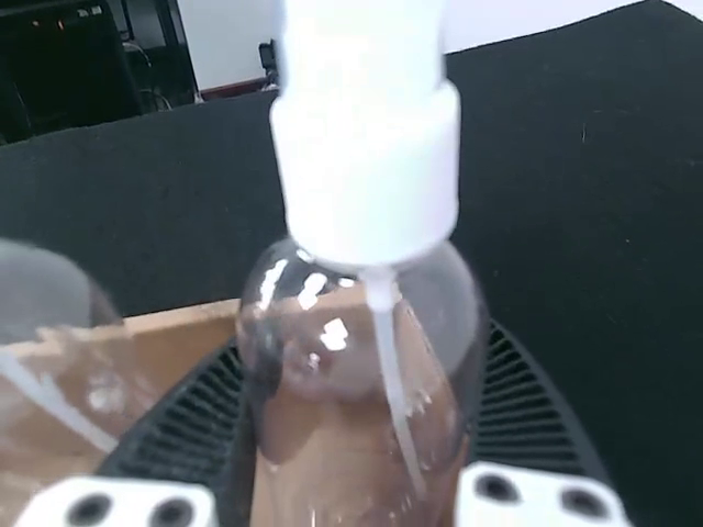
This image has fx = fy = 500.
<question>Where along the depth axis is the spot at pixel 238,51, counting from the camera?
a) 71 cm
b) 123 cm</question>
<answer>b</answer>
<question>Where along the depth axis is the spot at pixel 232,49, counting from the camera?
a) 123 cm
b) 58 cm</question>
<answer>a</answer>
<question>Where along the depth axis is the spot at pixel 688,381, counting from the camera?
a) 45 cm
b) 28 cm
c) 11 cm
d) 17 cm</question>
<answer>d</answer>
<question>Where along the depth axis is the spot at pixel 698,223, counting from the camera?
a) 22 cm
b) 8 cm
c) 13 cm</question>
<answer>a</answer>
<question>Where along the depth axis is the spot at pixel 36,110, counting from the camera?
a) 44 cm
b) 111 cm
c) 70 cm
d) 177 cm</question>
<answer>b</answer>
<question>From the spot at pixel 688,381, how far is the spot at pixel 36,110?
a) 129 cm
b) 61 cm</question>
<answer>a</answer>
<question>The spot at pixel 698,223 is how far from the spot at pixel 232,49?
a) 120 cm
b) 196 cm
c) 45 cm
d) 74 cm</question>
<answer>a</answer>
